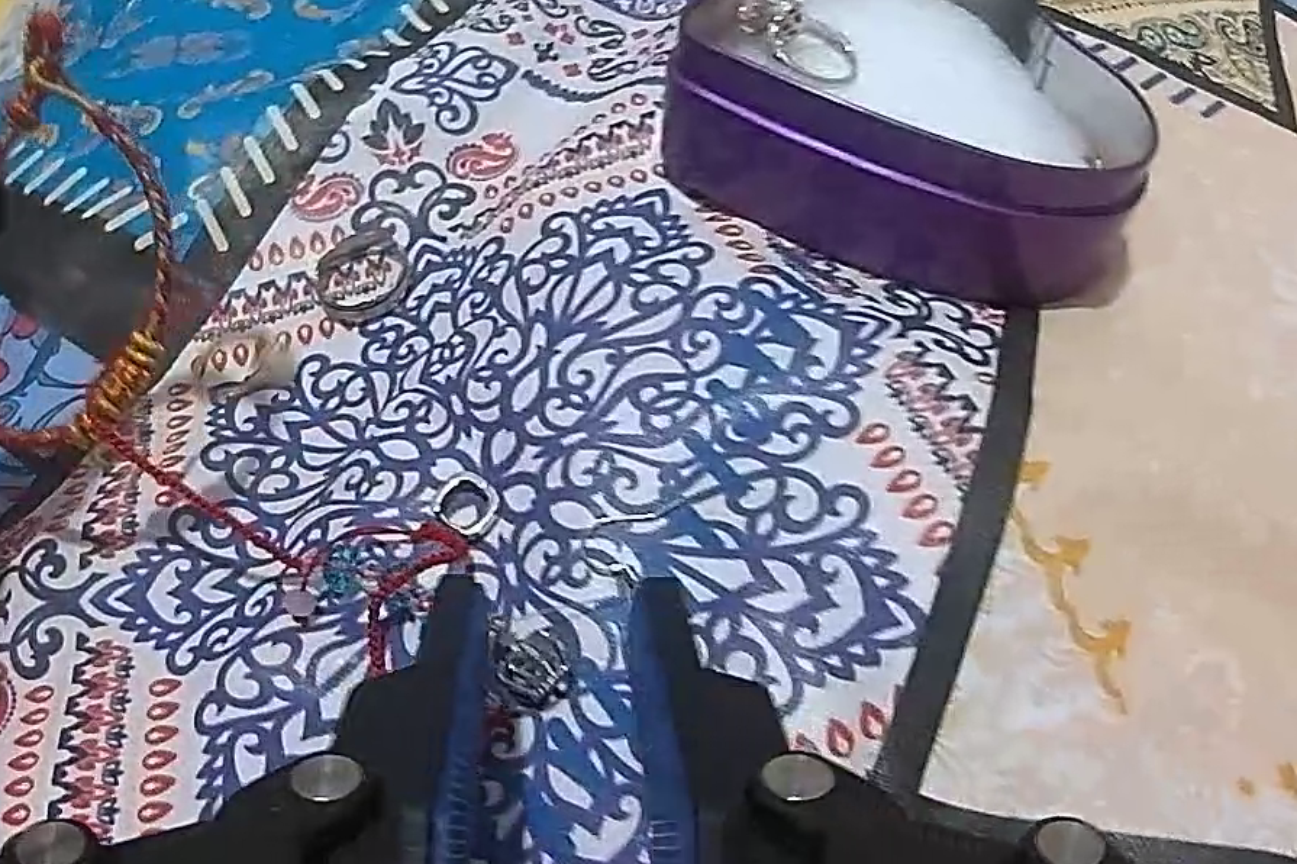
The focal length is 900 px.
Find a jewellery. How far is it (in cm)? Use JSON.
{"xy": [358, 283], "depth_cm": 19.7}
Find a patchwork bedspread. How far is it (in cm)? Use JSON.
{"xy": [1244, 564], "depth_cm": 11.2}
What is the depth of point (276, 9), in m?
0.255
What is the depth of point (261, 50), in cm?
23.7
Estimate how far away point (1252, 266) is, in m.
0.160
